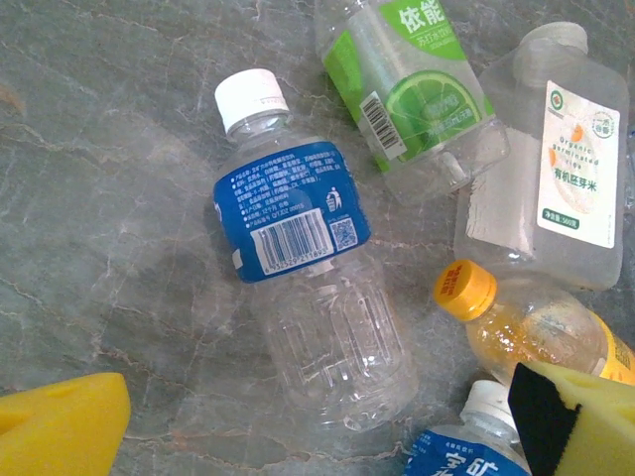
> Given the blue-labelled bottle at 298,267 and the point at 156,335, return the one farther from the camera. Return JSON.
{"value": "point at 156,335"}
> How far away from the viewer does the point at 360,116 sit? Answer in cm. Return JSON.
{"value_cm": 21.3}
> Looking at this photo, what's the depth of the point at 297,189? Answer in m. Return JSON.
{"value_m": 0.153}
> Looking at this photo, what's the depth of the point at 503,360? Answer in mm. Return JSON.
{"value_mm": 208}
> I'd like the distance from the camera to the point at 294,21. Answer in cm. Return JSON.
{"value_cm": 22.9}
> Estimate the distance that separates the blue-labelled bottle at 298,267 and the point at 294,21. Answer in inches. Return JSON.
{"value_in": 6.2}
